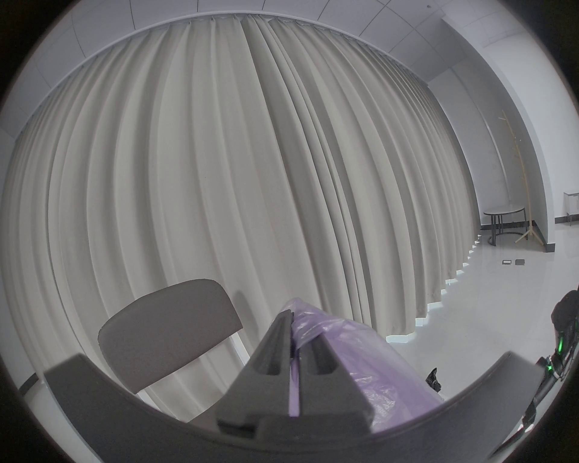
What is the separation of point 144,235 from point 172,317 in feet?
1.11

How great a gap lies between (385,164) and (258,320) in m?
0.98

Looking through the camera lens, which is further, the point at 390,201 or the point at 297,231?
the point at 390,201

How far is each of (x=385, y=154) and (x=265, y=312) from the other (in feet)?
3.20

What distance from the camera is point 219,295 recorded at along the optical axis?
1.438 ft

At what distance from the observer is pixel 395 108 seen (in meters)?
0.89

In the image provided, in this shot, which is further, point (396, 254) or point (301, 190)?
point (396, 254)

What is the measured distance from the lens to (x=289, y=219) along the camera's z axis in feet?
1.87

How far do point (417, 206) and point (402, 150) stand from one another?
0.41m

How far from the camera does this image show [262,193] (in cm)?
58.8

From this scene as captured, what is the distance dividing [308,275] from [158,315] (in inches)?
19.31

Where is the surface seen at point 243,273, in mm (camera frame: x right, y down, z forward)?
(-161, 145, 531)

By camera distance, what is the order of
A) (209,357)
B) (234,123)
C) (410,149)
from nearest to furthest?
(209,357), (234,123), (410,149)

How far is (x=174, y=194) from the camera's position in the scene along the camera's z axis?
481 millimetres

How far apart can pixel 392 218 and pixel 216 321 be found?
3.006 feet

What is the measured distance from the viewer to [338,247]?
608 mm

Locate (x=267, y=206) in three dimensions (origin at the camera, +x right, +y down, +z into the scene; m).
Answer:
(-0.083, -0.099, 0.590)

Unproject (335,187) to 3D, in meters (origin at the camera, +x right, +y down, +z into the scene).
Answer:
(0.191, -0.186, 0.612)

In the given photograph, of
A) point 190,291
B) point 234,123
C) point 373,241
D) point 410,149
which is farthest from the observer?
point 410,149

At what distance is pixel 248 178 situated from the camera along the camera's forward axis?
57.4 cm

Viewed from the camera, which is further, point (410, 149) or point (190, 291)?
point (410, 149)

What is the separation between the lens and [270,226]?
0.59 metres

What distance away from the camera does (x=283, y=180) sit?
1.851 ft
